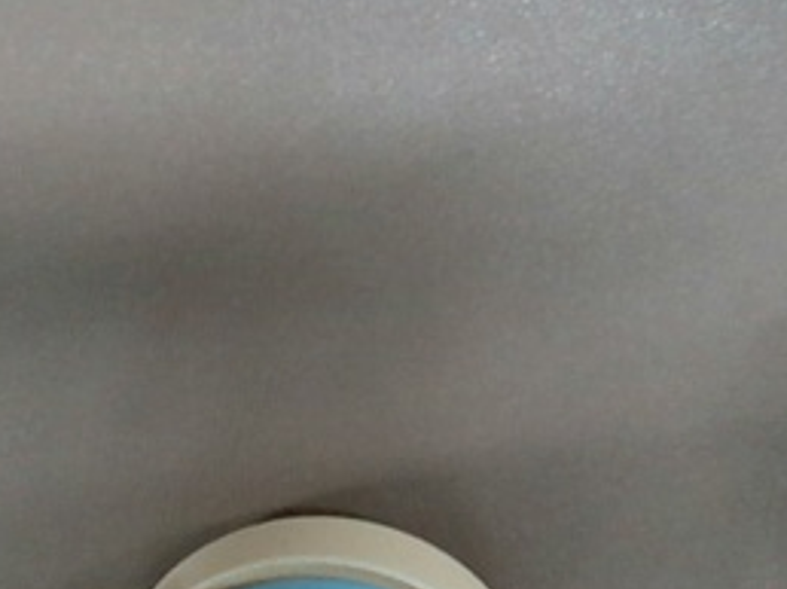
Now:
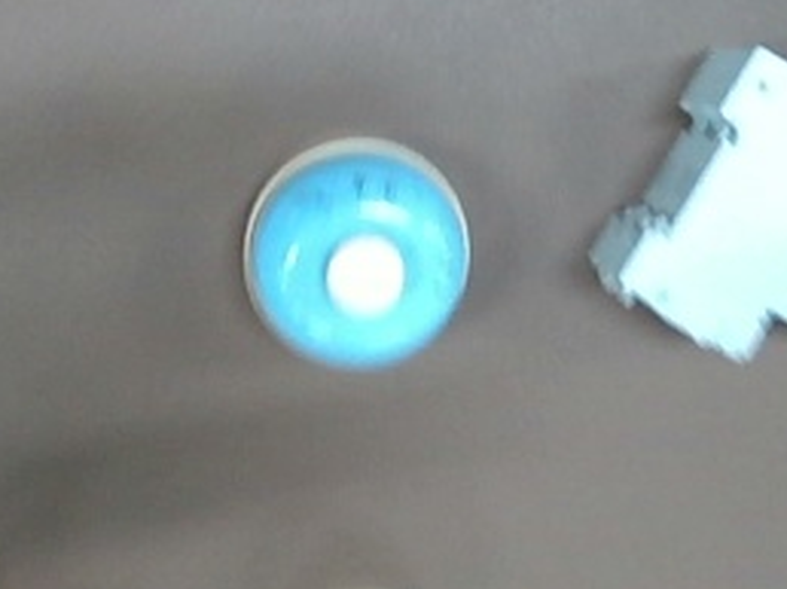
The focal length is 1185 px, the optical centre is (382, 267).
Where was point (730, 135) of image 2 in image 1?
out of view
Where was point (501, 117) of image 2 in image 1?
[637, 401]
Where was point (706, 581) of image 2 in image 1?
out of view
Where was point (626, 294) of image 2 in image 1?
out of view
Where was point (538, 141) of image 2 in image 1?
[711, 441]
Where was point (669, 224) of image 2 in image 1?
out of view
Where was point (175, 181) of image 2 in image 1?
[35, 566]
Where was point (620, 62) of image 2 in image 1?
out of view
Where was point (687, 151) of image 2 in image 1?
out of view
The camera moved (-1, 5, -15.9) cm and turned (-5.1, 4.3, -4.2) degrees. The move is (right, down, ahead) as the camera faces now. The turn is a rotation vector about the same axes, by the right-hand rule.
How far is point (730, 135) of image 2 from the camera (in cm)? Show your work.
In image 1: out of view, so can't triangulate
Depth ≈ 31.7 cm
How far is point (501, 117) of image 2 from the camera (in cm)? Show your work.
In image 1: (637, 401)
Lens distortion: small
Corrected for the turn = (637, 401) rotated by (5.1, -4.3, 4.2) degrees = (537, 309)
Disparity in y = 309 - 117 = 192 px
Pixels from centre = 309 - 267 = 42 px
Depth = (focal length · move down - pixels from centre · move ahead) / disparity = (1185 · 5 - 42 · (-15.9)) / 192 = (5925 - (-667.8)) / 192 = 6592.8 / 192 = 34.3 cm
